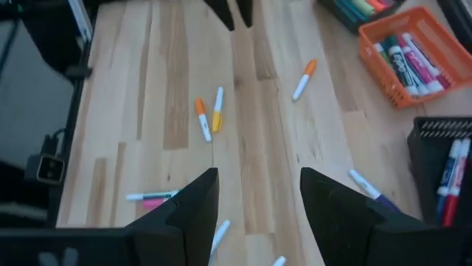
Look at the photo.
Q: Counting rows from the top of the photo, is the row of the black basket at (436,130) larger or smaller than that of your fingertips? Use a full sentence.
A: The row number is smaller for the black basket at (436,130).
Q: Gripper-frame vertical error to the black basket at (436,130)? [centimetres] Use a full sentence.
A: The TCP, moving up or down in the gripper's frame to center on the black basket at (436,130), needs to go 6.0 centimetres down.
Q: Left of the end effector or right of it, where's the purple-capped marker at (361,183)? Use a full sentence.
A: Measured against the claw, the purple-capped marker at (361,183) lies right.
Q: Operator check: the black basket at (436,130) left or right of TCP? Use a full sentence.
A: For alignment with the black basket at (436,130), the direction of travel is right.
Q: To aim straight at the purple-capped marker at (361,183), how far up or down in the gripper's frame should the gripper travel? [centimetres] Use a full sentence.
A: Relative to where the jaws point in the wrist view, the purple-capped marker at (361,183) is 13.4 centimetres down.
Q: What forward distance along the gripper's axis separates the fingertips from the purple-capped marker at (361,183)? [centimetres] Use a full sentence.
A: Depth-wise, along the approach, the purple-capped marker at (361,183) lies in front of the fingers by 20.4 centimetres.
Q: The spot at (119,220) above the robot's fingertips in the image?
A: No.
